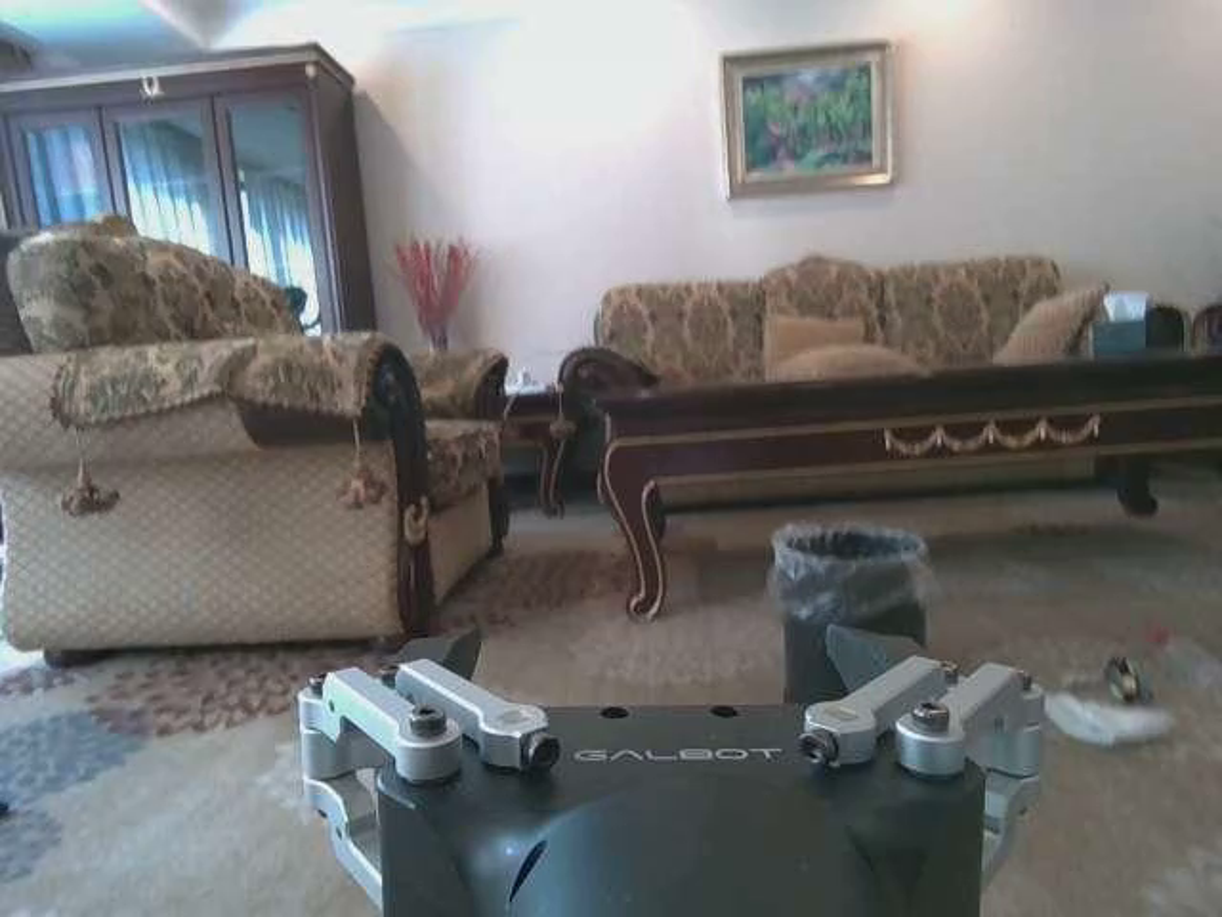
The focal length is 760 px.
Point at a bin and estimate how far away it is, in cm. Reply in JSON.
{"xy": [848, 597], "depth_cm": 108.9}
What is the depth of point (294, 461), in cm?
151.4
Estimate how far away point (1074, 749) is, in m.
1.022
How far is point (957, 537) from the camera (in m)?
2.235
